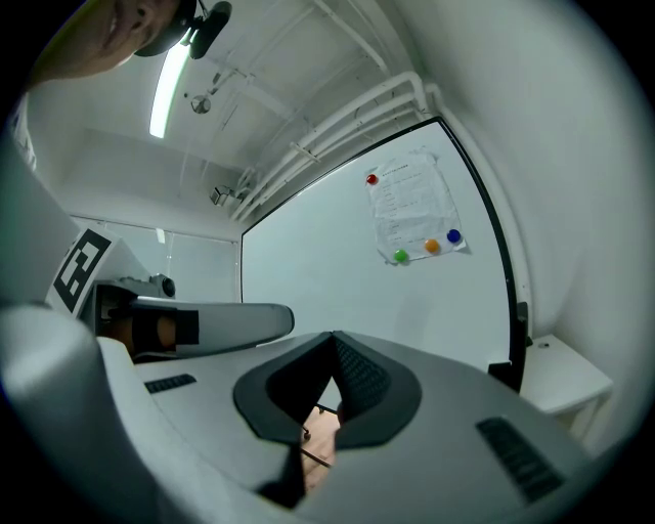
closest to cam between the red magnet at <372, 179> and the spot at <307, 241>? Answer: red magnet at <372, 179>
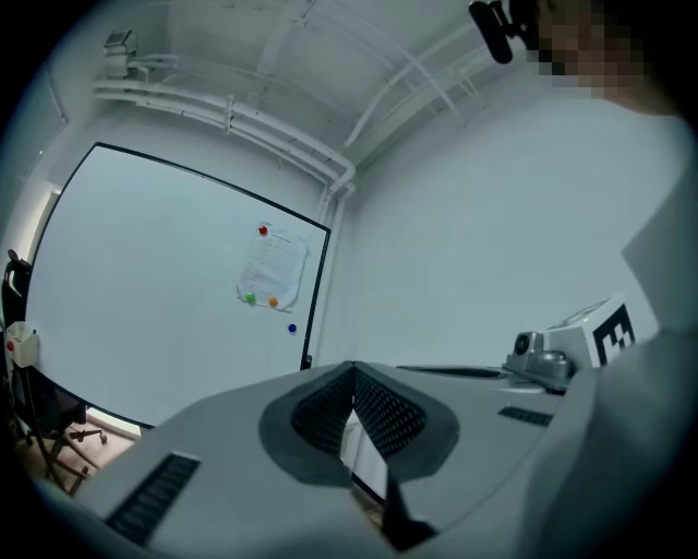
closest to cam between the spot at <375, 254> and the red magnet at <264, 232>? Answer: red magnet at <264, 232>
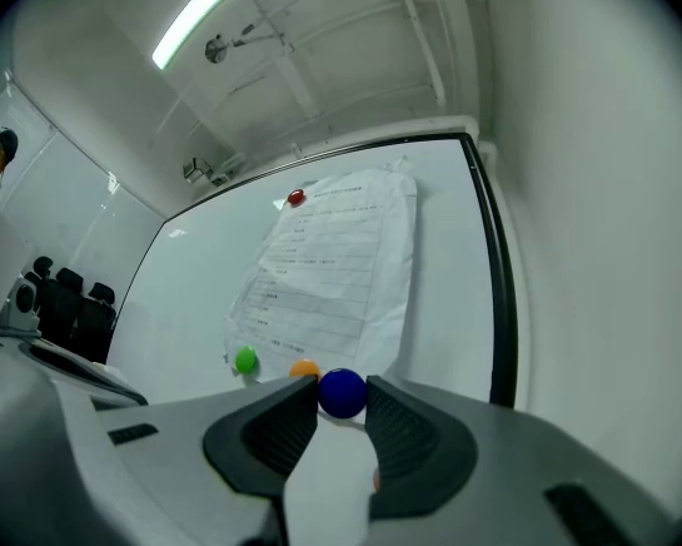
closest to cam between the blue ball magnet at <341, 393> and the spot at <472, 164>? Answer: blue ball magnet at <341, 393>
